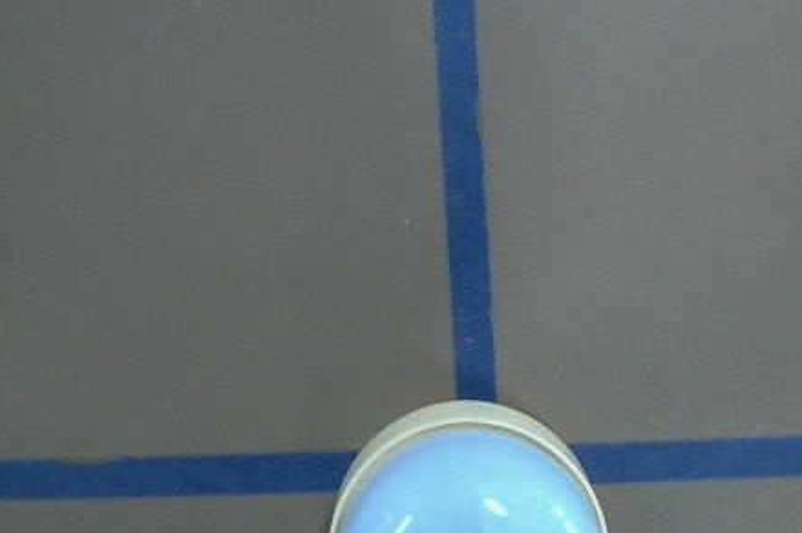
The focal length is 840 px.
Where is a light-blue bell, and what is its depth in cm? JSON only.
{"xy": [466, 528], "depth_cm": 16.8}
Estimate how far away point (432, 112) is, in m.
0.20
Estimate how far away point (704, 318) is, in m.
0.20
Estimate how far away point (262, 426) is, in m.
0.21
